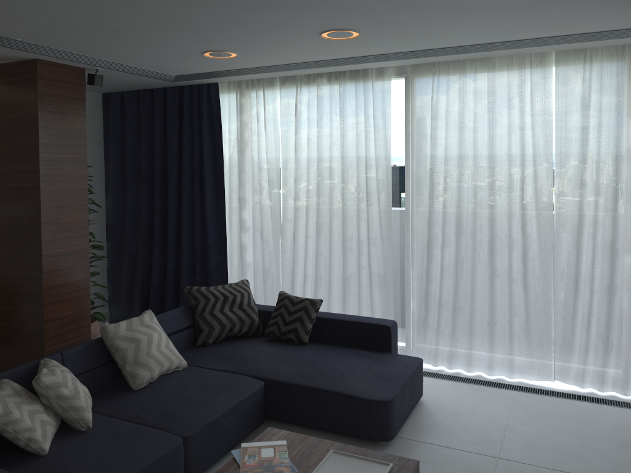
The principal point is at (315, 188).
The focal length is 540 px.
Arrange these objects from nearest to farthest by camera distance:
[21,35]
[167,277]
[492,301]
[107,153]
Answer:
[21,35], [492,301], [167,277], [107,153]

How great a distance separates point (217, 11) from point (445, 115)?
2.23 metres

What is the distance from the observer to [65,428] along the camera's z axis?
114 inches

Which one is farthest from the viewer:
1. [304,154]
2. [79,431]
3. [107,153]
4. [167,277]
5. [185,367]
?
[107,153]

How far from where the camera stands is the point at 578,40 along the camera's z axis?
146 inches

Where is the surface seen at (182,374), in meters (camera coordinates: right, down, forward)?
(-0.89, 1.25, 3.64)

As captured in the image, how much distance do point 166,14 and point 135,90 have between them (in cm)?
305

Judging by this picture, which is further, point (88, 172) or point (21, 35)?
point (88, 172)

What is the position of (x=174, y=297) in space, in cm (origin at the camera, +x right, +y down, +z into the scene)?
(-149, 115, 573)

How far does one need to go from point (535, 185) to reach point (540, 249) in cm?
50

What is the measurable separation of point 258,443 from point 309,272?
2543 millimetres

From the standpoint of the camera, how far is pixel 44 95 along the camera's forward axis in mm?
4206

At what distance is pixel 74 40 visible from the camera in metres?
3.61

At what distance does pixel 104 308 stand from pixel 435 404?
3922 millimetres

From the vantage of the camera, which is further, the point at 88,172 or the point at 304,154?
the point at 88,172

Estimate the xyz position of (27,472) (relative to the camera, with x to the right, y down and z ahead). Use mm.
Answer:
(-1304, 1290, 2464)

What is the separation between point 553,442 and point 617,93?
2.42m

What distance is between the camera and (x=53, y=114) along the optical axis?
4.28m

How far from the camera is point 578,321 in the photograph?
4106 mm

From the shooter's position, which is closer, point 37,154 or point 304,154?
point 37,154

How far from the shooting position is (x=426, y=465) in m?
3.09

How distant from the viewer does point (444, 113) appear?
4.50m

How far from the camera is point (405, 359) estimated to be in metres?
3.95
